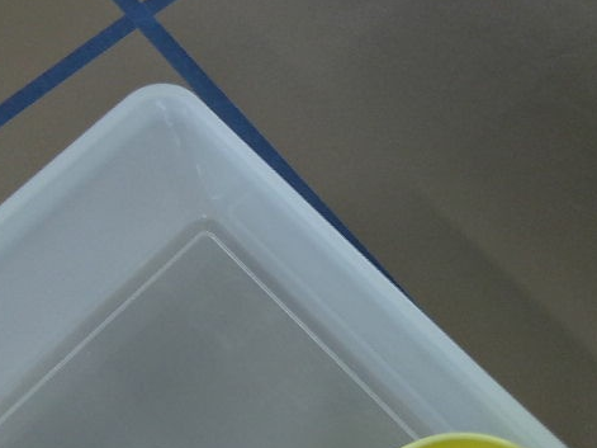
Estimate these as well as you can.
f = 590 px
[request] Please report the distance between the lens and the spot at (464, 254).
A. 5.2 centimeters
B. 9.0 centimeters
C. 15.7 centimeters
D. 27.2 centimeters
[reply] D.
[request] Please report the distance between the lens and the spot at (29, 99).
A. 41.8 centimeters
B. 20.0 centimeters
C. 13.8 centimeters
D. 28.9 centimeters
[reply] D.
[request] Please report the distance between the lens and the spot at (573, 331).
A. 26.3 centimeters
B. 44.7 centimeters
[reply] A.
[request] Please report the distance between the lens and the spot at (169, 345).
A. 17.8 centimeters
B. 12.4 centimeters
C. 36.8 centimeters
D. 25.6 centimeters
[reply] D.
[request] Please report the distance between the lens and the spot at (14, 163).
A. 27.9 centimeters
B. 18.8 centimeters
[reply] A.
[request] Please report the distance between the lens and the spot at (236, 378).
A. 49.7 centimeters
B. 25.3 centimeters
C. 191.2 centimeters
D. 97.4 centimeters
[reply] B.
